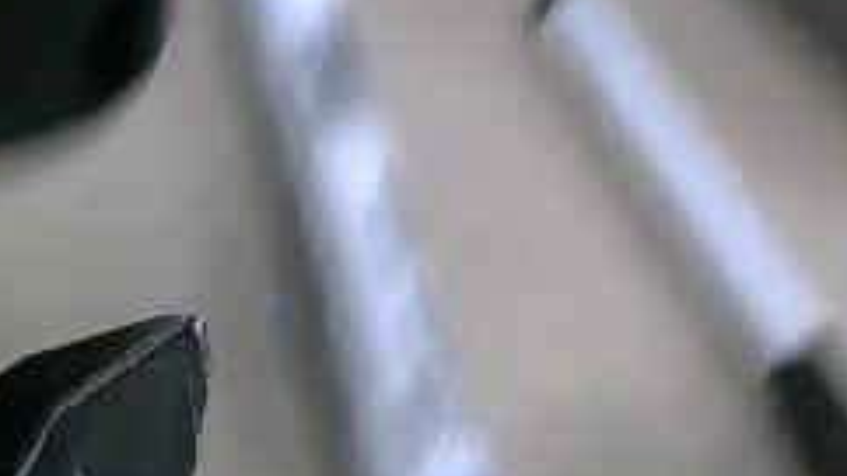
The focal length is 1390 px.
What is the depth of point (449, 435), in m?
0.139
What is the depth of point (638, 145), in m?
0.181
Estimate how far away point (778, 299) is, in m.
0.166
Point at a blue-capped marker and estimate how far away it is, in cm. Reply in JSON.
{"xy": [421, 463], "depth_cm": 13.6}
